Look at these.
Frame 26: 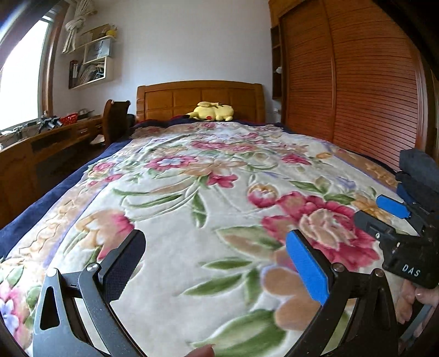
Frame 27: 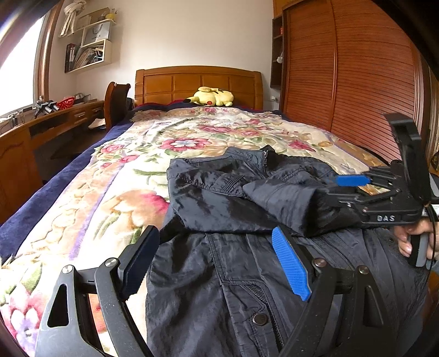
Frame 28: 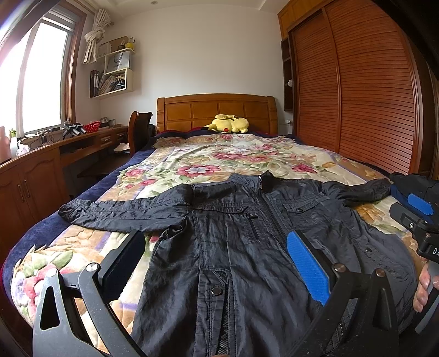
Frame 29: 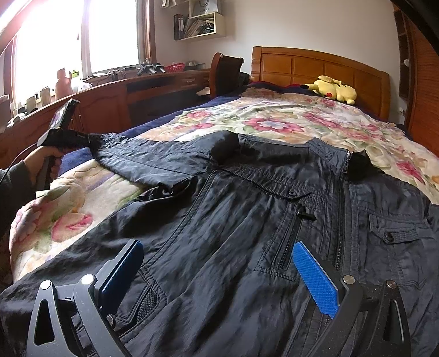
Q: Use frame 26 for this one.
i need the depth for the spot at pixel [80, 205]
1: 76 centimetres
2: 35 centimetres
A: 2
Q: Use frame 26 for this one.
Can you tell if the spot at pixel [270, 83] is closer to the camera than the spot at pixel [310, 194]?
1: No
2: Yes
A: 1
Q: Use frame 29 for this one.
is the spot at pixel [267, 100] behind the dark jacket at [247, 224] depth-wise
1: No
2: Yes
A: 2
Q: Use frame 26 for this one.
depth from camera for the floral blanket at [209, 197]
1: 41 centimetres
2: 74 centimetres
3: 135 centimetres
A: 1
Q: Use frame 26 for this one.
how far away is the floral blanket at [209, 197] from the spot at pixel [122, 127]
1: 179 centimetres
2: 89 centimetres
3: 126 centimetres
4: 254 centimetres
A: 3
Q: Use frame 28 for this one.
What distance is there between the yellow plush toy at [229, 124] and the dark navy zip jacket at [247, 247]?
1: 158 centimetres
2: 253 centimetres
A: 1
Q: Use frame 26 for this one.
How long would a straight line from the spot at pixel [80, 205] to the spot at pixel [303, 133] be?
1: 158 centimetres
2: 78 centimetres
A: 1
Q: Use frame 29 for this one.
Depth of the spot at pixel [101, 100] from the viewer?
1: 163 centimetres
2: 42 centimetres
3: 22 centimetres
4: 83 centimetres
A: 4
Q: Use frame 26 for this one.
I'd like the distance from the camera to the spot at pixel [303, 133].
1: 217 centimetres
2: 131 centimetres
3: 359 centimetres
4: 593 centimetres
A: 2
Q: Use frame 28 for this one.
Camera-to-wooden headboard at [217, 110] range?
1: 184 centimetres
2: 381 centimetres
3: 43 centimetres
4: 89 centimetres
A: 1
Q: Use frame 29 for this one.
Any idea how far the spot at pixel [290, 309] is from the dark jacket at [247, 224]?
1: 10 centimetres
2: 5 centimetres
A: 1
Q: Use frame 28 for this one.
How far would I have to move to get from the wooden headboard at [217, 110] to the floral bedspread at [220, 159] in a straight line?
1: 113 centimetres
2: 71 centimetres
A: 1
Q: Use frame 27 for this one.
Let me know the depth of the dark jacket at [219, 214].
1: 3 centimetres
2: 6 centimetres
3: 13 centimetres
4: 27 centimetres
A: 4
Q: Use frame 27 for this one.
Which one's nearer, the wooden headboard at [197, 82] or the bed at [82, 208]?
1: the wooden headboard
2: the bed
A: 2
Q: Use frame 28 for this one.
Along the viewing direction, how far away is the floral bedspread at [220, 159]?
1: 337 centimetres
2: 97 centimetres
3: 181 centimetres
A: 2
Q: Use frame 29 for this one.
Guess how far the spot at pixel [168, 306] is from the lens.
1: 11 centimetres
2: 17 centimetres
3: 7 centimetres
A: 1
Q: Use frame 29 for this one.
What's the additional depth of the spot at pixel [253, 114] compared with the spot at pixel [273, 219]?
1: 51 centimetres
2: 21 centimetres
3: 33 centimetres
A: 1
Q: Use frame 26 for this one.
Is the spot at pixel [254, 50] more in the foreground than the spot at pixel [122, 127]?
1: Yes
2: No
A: 2
